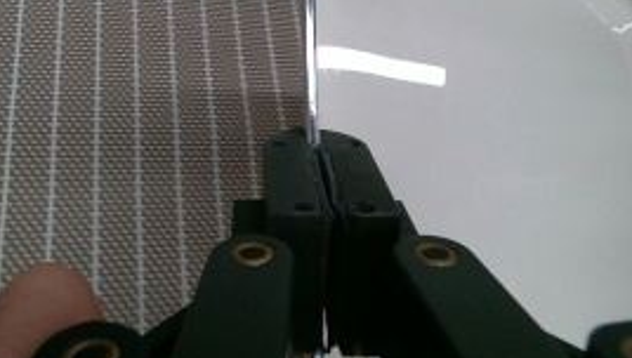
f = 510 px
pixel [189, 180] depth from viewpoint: 0.16 m
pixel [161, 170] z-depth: 0.16 m
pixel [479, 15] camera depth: 0.18 m
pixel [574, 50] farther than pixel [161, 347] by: 0.13 m
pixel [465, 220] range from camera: 0.16 m
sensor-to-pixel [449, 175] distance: 0.16 m
